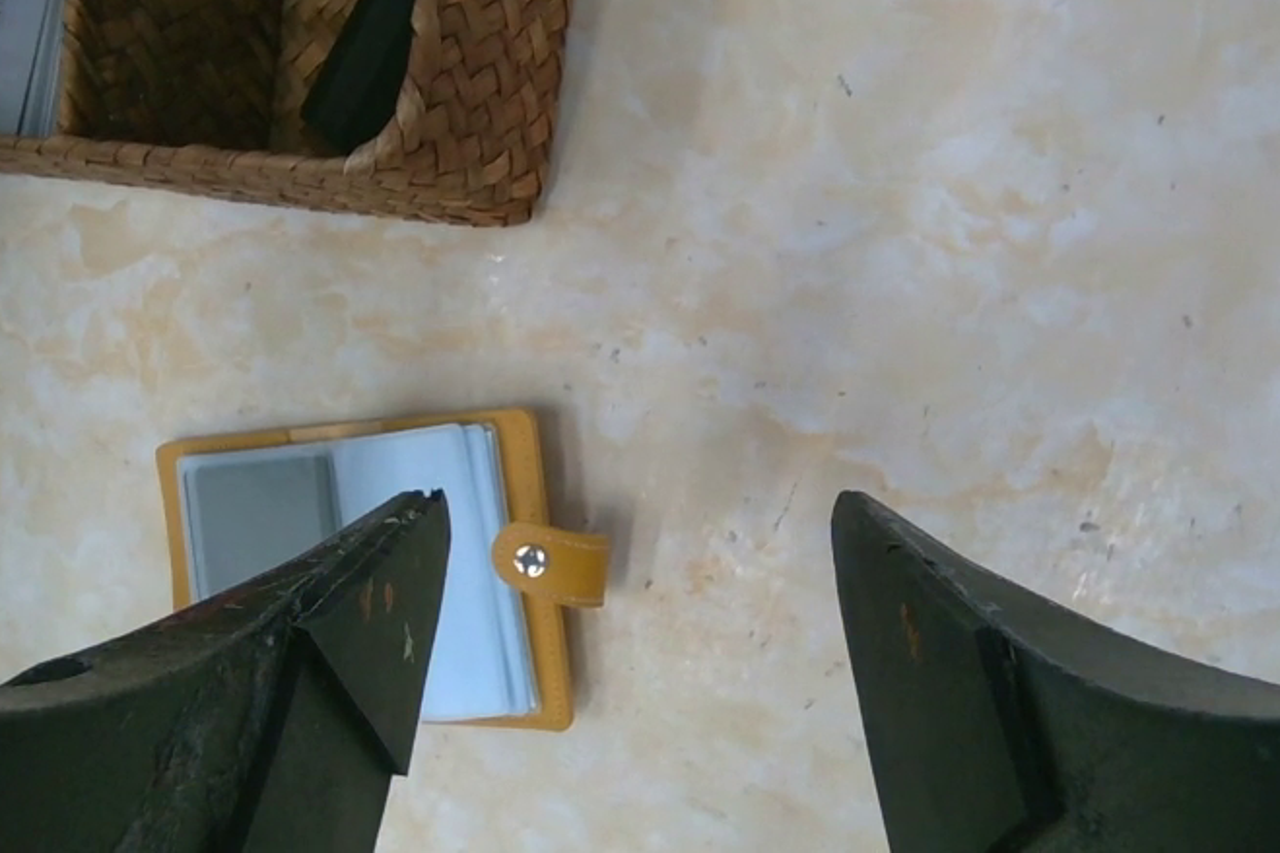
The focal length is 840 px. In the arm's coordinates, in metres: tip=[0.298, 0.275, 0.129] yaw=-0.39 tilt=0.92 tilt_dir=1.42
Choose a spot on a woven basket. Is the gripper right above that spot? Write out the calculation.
Woven basket: pixel (210, 2)
Where the gripper would land: (744, 465)
Error right in the picture ≈ -0.161 m
Error up in the picture ≈ 0.142 m
Picture right, in the arm's axes = (cos(yaw), sin(yaw)) = (cos(-0.39), sin(-0.39)) = (0.925, -0.380)
Picture up, in the arm's axes = (-sin(yaw), cos(yaw)) = (0.380, 0.925)
Move = error right × picture right + error up × picture up = -0.161 × (0.925, -0.380) + 0.142 × (0.380, 0.925) = (-0.095, 0.193) m
New position = tip + move = (0.298, 0.275) + (-0.095, 0.193) = (0.203, 0.468) m
Distance to move = √((-0.095)² + 0.193²) = 0.215 m
Lined up (within 0.02 m)? 0.215 ≥ 0.02, so no
